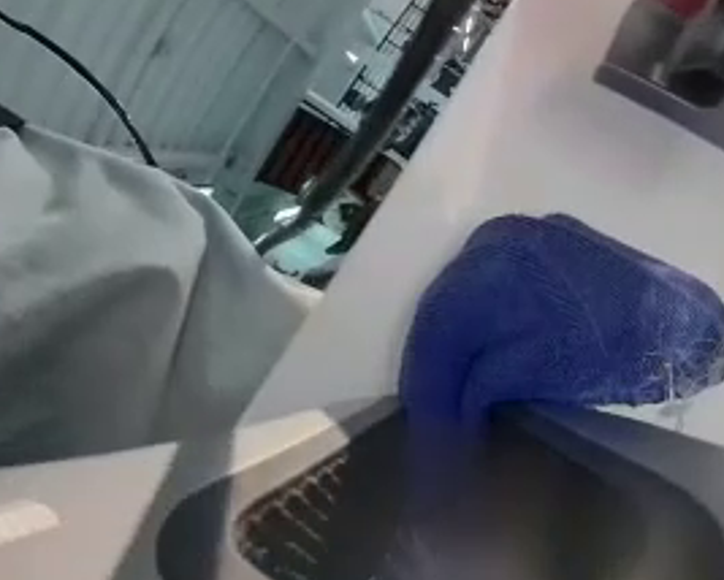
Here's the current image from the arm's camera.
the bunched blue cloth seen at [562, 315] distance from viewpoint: 106 millimetres
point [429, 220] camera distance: 143 millimetres
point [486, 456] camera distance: 106 millimetres
